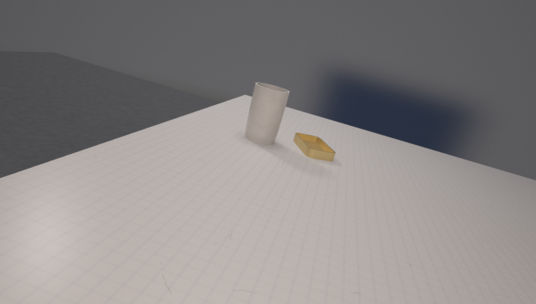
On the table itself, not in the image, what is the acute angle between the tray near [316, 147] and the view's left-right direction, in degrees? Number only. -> 78
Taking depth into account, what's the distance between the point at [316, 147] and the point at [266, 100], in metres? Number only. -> 0.153
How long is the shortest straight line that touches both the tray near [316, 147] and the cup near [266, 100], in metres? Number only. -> 0.048
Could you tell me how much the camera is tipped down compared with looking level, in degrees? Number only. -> 17
